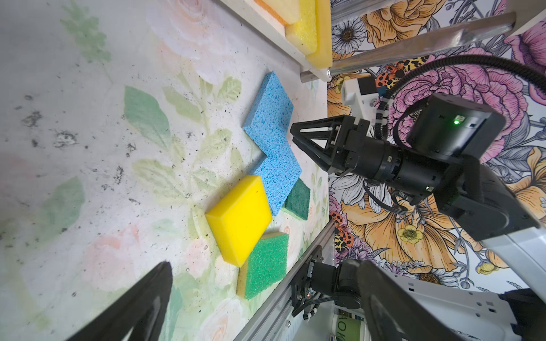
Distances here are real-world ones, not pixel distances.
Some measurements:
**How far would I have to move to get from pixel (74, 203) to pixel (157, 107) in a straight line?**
Estimated: 0.088 m.

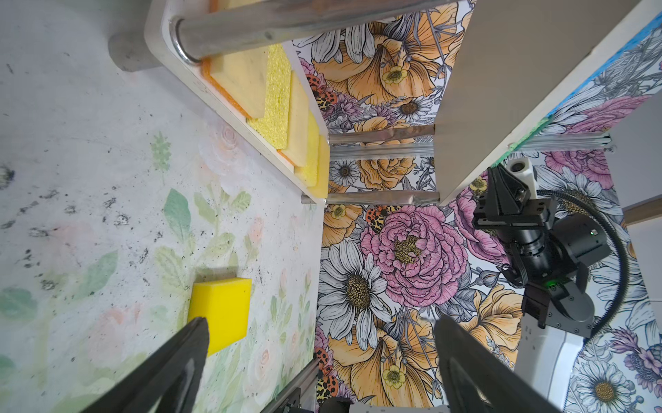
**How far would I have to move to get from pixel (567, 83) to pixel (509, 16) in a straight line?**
Estimated: 0.114 m.

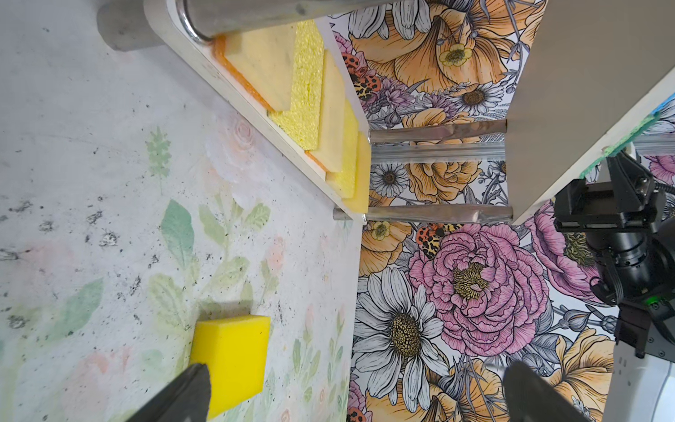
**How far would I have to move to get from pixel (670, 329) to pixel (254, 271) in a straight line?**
Estimated: 0.487 m.

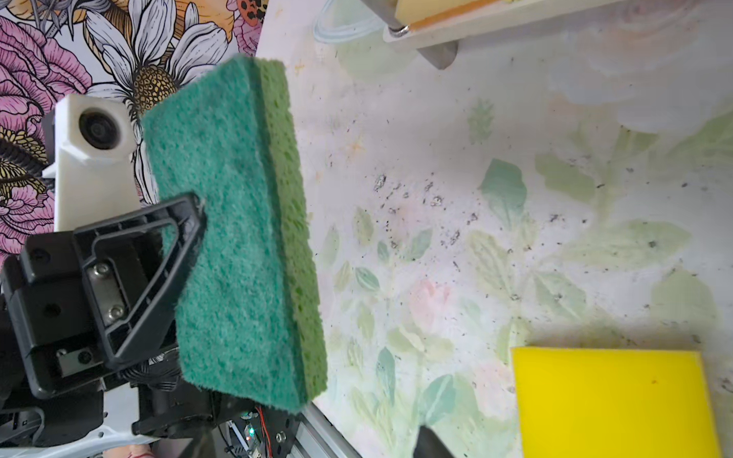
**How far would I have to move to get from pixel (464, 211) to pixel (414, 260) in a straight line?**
Estimated: 0.060 m.

